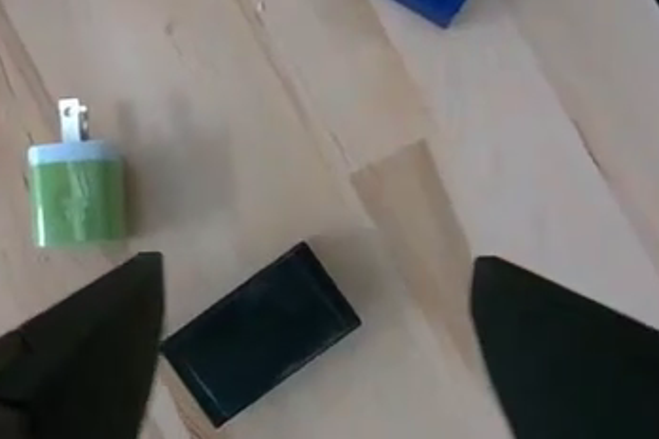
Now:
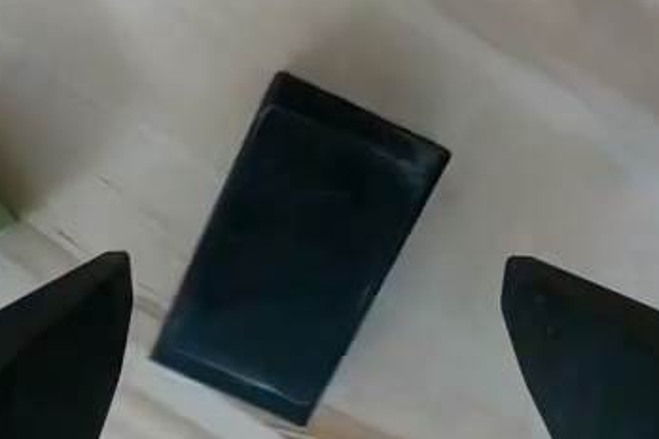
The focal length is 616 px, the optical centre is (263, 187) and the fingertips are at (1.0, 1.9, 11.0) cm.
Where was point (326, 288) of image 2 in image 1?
[269, 358]
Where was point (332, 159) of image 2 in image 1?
[305, 295]
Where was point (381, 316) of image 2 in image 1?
[282, 395]
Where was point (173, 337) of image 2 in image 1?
[180, 342]
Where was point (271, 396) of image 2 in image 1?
[211, 402]
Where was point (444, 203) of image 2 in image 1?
[345, 347]
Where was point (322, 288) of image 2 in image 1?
[267, 357]
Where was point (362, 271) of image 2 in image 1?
[290, 358]
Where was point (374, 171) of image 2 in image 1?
[322, 311]
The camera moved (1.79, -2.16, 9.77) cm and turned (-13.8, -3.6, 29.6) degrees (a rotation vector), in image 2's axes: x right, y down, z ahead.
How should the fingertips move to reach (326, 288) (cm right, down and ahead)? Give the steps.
Same point in image 1: (269, 358)
Lens distortion: small
With the camera's turn undone = (269, 358) rotated by (13.8, 3.6, -29.6) degrees = (350, 178)
Disparity in y = 178 − 288 = -110 px
Pixels from centre = 178 − 187 = -9 px
Depth = (focal length × move down − pixels from centre × move ahead) ÷ disparity = (616 × (-2.16) − (-9) × 9.77) ÷ (-110) = (-1330.56 − (-87.93)) ÷ (-110) = -1242.63 ÷ (-110) = 11.3 cm
Right of the camera = (x − centre x) × depth ÷ focal length = (326 − 263) × 11.3 ÷ 616 = 1.2 cm
Down from the camera = (y − centre y) × depth ÷ focal length = (288 − 187) × 11.3 ÷ 616 = 1.9 cm
Offset = (right, down, depth) − fingertips = (1.2, 1.9, 11.3) − (1.0, 1.9, 11.0) = (0.2, 0.0, 0.3) cm
Between the fingers? yes
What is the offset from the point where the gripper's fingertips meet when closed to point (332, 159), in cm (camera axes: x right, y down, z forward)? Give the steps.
Same point in image 1: (305, 295)
Lens distortion: small
With the camera's turn undone = (305, 295) rotated by (13.8, 3.6, -29.6) degrees = (352, 108)
Disparity in y = 108 − 159 = -51 px
Pixels from centre = 108 − 187 = -79 px
Depth = (focal length × move down − pixels from centre × move ahead) ÷ disparity = (616 × (-2.16) − (-79) × 9.77) ÷ (-51) = (-1330.56 − (-771.83)) ÷ (-51) = -558.73 ÷ (-51) = 11.0 cm
Right of the camera = (x − centre x) × depth ÷ focal length = (332 − 263) × 11.0 ÷ 616 = 1.2 cm
Down from the camera = (y − centre y) × depth ÷ focal length = (159 − 187) × 11.0 ÷ 616 = -0.5 cm
Offset = (right, down, depth) − fingertips = (1.2, -0.5, 11.0) − (1.0, 1.9, 11.0) = (0.2, -2.4, 0.0) cm
Between the fingers? no
